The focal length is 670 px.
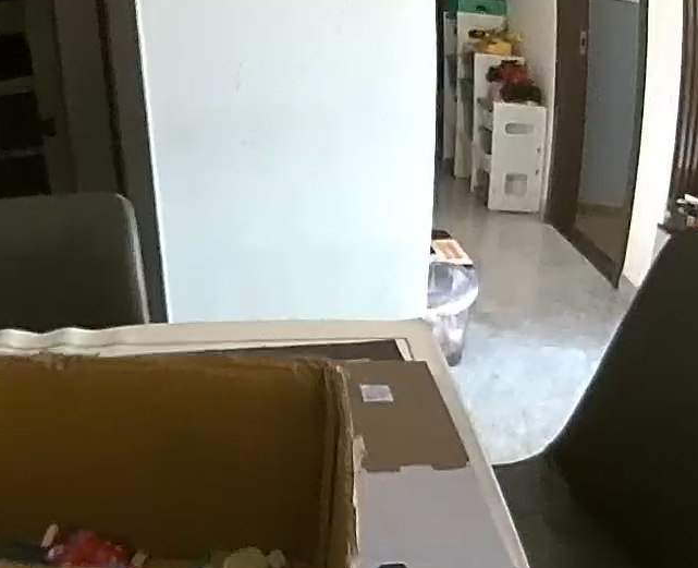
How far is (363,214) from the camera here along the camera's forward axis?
4.768 ft

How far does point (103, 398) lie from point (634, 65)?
11.467 feet

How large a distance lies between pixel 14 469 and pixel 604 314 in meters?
2.52

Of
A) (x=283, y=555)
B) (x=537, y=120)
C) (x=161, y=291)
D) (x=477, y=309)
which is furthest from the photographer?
(x=537, y=120)

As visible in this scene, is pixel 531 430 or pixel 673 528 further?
pixel 531 430

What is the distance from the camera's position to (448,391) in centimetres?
59.1

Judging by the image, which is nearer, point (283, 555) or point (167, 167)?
point (283, 555)

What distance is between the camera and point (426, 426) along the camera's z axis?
539 mm

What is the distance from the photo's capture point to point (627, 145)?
3.25 meters

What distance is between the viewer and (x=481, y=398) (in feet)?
6.39

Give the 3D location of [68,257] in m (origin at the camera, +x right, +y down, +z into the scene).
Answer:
(-0.333, -0.037, 0.756)

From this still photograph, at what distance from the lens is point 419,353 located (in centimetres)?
65.3

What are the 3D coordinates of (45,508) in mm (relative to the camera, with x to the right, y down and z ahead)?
(-179, 133, 355)

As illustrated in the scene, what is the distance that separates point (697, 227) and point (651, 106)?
1943mm

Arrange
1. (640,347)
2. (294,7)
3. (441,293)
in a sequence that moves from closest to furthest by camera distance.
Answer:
(640,347) → (294,7) → (441,293)

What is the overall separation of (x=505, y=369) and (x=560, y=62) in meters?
1.92

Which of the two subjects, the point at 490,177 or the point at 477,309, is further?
the point at 490,177

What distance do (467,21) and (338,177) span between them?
287.6 centimetres

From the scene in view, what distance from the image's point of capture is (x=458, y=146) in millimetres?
4096

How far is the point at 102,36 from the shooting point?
4.260ft

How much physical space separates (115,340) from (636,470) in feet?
1.94

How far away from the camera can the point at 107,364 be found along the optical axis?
0.32m

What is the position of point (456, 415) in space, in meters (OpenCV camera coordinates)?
(0.093, 0.107, 0.556)
